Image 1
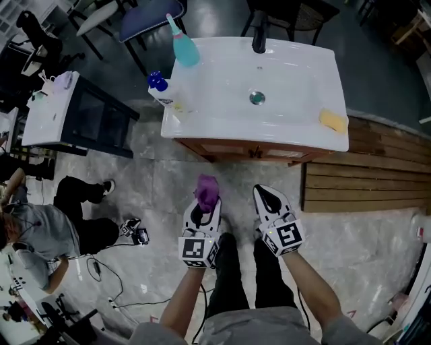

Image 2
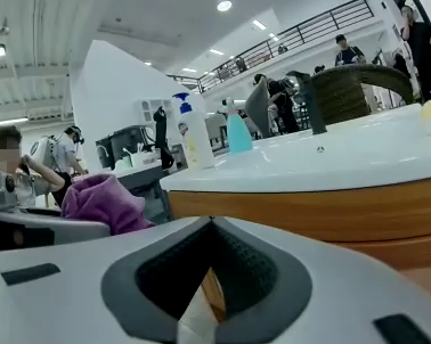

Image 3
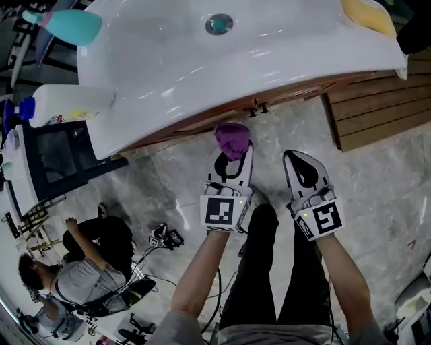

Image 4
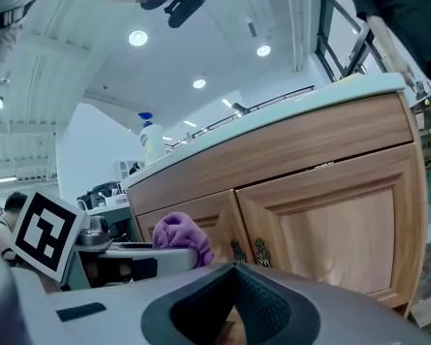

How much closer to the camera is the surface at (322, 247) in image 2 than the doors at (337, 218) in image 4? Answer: 0.09 m.
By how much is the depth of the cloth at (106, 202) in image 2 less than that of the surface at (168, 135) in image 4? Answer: 6.53 m.
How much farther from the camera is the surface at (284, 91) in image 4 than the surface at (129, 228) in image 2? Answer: 4.87 m.
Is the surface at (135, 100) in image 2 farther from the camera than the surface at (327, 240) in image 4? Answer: Yes.
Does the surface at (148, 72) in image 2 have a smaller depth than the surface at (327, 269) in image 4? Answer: No.
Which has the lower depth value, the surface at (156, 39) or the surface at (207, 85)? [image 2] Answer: The surface at (156, 39).
